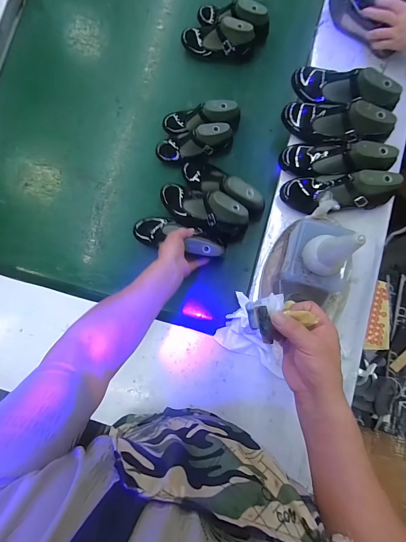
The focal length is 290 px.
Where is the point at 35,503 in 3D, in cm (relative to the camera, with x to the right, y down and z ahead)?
(-10.4, 14.4, 18.0)

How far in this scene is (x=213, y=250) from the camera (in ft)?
2.091

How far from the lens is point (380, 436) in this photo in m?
0.758

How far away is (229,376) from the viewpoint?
0.630 meters

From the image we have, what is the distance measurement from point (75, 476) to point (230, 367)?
1.499 feet

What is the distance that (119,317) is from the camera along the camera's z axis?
1.381ft

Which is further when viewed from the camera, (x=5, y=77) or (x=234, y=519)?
(x=5, y=77)

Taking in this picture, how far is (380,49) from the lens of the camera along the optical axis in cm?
64.8

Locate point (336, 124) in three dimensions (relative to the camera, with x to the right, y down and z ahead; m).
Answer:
(0.287, -0.314, 0.625)

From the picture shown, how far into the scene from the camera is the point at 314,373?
1.134 ft

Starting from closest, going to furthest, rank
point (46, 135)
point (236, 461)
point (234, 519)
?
point (234, 519)
point (236, 461)
point (46, 135)

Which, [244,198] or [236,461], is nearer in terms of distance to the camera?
[236,461]

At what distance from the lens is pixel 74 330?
1.232 ft

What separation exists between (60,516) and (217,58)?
96.5 centimetres

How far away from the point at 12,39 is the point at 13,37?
12 mm

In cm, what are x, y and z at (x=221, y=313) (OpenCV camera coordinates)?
(4.5, 10.4, 71.9)

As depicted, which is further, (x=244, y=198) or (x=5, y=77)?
(x=5, y=77)

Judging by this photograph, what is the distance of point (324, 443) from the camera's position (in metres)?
0.343

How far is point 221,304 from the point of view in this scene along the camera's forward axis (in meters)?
0.721

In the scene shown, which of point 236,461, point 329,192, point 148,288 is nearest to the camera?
point 236,461

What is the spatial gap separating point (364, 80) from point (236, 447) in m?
0.705

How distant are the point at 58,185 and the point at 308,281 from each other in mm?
681

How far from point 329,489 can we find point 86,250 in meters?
0.675
